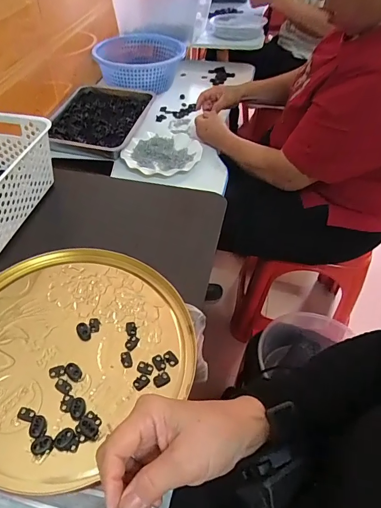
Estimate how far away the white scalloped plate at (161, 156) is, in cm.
89.6
